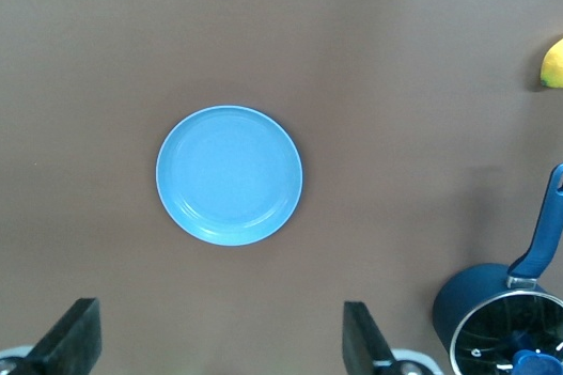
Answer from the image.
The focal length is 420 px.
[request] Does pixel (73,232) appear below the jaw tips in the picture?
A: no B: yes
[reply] A
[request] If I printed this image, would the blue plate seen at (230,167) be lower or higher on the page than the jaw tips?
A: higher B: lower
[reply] A
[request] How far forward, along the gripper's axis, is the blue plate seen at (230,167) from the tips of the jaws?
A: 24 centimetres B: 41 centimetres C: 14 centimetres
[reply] B
